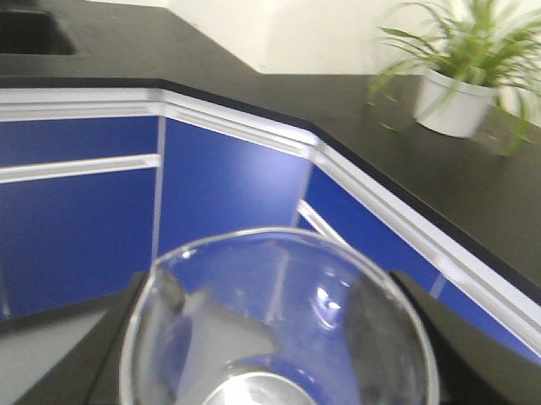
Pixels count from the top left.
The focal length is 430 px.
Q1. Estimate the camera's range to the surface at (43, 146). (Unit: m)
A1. 0.952 meters

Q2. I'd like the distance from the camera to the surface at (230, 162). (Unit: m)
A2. 1.075 meters

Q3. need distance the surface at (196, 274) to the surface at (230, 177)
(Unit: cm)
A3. 99.0 centimeters

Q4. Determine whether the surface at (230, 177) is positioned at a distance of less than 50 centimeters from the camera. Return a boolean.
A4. false

